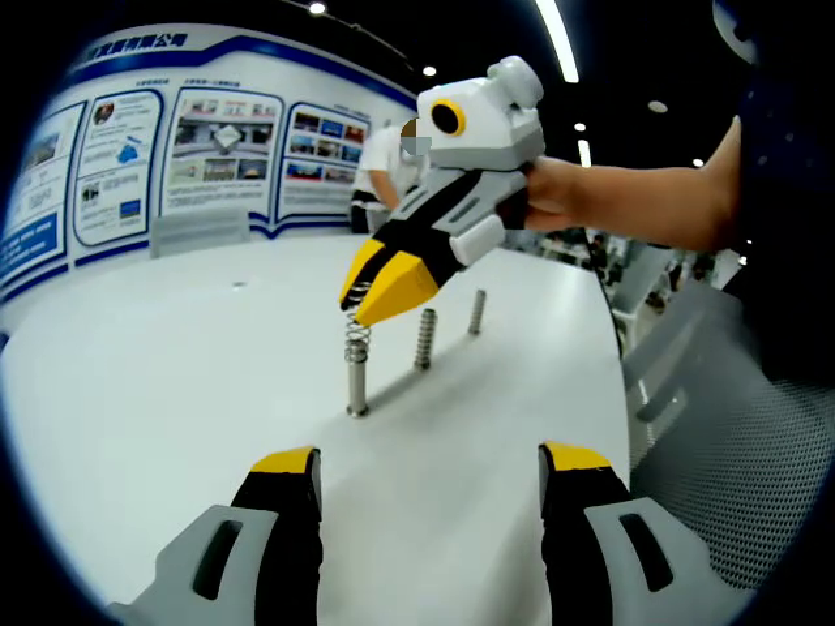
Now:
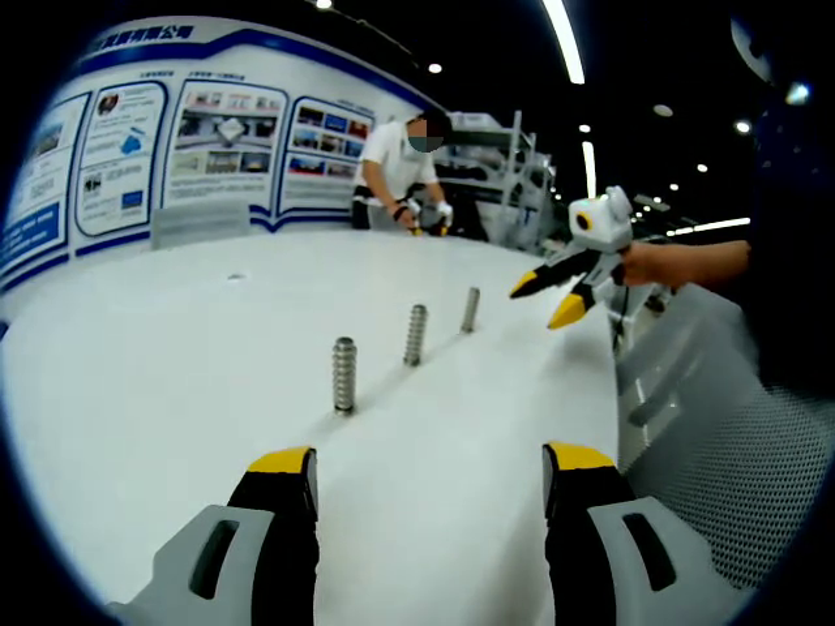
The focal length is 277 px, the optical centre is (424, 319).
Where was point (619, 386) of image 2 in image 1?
[625, 384]
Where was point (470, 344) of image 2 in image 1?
[478, 347]
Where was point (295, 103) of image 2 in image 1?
[291, 109]
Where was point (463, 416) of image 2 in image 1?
[475, 418]
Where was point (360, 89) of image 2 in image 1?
[355, 93]
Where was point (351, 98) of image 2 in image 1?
[347, 103]
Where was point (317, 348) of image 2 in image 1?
[325, 354]
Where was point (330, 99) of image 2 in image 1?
[326, 105]
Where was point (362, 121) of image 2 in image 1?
[358, 126]
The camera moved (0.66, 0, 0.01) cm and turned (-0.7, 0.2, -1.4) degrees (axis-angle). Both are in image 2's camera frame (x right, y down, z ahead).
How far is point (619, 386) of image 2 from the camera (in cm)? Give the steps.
In image 1: (625, 384)
Lens distortion: too large to triangulate
Depth by eye: about 29.6 cm
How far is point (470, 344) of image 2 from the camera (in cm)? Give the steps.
In image 1: (478, 347)
Lens distortion: small
With the camera's turn undone = (478, 347) rotated by (0.7, -0.2, 1.4) degrees = (476, 345)
Shift in x = 476 - 470 = 6 px, too small to triangulate
Depth by eye: about 32.6 cm
